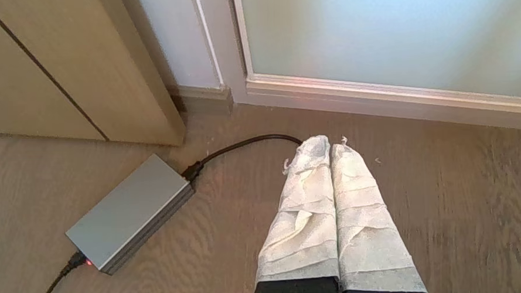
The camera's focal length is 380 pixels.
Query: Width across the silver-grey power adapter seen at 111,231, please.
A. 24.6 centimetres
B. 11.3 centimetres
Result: B
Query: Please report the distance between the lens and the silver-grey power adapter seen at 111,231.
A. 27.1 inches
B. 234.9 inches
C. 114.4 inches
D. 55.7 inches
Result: A
